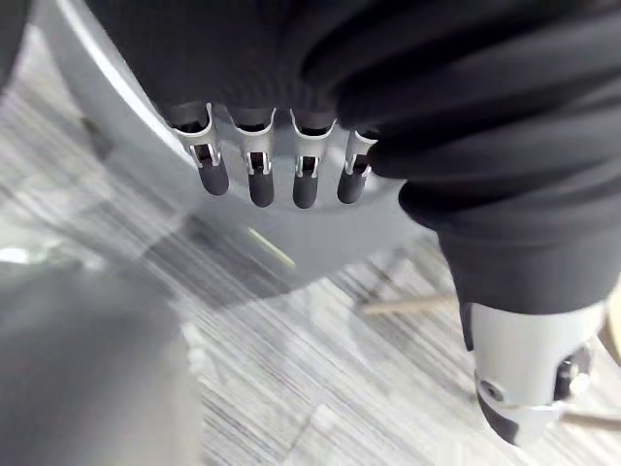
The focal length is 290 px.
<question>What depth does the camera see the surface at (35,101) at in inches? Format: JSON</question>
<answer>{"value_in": 20.9}</answer>
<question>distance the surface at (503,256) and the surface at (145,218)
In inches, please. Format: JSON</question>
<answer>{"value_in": 23.4}</answer>
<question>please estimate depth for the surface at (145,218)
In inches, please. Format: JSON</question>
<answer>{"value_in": 21.2}</answer>
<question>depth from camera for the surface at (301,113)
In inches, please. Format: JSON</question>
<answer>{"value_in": 3.6}</answer>
